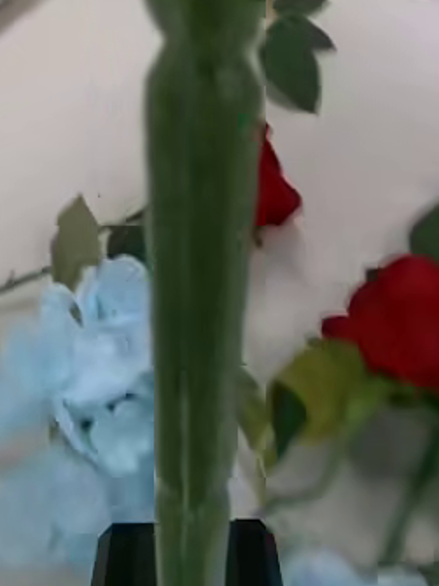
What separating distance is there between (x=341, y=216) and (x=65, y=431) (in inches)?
8.90

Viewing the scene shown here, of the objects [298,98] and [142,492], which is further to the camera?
[298,98]

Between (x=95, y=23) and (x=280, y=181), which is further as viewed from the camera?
(x=95, y=23)

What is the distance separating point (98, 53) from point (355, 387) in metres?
0.383

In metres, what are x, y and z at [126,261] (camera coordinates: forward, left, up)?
(0.368, 0.050, 0.017)

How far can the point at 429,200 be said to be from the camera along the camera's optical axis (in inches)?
17.46

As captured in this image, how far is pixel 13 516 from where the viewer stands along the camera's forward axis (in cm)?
34.5

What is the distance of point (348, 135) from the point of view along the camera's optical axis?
1.572 ft

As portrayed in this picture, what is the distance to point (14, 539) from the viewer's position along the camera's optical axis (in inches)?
13.56

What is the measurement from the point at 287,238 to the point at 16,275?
0.198 m

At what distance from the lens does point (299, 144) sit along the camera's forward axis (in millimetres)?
486

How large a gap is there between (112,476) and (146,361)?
0.190ft

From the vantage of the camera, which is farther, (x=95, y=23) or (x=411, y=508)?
(x=95, y=23)

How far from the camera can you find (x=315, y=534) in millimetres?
380

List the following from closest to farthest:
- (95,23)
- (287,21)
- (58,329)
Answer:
(58,329) → (287,21) → (95,23)

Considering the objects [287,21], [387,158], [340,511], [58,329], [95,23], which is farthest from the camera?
[95,23]

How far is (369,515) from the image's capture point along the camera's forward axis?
377mm

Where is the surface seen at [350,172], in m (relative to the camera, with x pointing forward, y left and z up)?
(0.466, -0.089, 0.083)

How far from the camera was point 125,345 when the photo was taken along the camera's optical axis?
345 millimetres

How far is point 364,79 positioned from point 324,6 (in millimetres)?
87

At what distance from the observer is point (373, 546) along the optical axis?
0.371 metres

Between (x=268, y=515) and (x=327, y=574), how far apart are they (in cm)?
8.0

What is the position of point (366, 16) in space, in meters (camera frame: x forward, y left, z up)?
(0.523, -0.115, 0.216)
